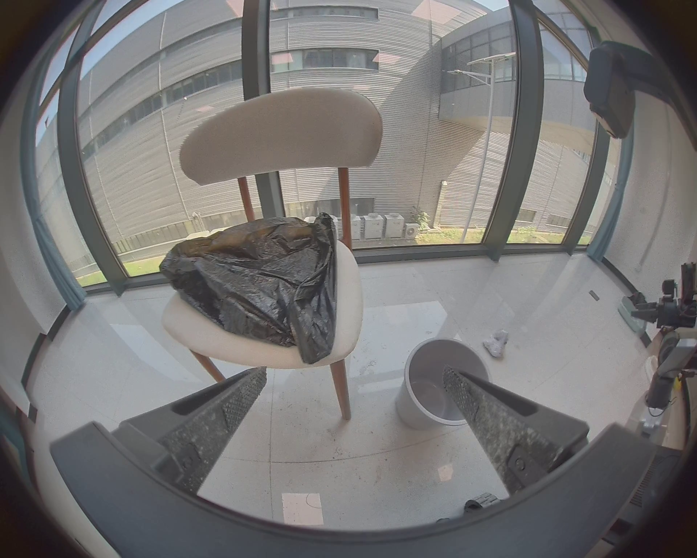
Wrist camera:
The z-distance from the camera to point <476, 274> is 105.1 centimeters.
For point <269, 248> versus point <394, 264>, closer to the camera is point <269, 248>.
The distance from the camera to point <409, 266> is 111.6 centimeters.
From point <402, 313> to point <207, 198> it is 111.6 centimeters.
